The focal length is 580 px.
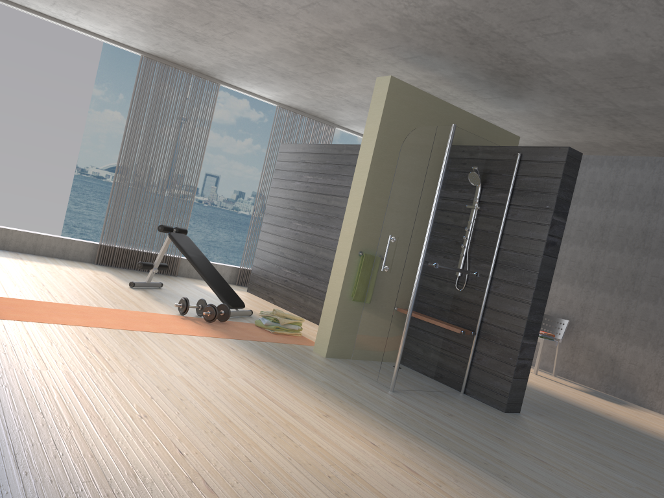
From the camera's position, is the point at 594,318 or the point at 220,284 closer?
the point at 220,284

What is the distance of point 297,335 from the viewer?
5.68 meters

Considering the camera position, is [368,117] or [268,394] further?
[368,117]

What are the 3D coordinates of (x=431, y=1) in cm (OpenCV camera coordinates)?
(68, -169, 393)

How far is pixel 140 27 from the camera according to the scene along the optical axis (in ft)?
20.3

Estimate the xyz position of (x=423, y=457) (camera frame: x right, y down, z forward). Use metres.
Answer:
(0.49, 1.13, 3.11)

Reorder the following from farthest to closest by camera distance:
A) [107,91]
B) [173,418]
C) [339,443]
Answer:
[107,91]
[339,443]
[173,418]

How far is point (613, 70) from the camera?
4.39 meters

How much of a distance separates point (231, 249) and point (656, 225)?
3216 centimetres

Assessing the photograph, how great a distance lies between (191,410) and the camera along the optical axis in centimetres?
301

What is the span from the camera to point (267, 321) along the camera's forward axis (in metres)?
5.56

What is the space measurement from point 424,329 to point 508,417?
3.06 feet

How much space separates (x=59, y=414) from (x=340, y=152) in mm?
4909

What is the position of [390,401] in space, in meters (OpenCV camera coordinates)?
(0.42, 1.08, 4.08)

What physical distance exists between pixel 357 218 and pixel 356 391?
5.09ft

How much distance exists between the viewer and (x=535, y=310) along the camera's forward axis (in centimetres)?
455

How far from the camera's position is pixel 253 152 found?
36810mm

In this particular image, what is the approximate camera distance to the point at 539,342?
24.1 feet

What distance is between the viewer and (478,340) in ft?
15.9

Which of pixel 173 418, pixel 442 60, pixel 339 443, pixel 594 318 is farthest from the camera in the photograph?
pixel 594 318

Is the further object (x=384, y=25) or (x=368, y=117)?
(x=368, y=117)

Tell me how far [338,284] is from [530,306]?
5.24 feet

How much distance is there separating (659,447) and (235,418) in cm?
356
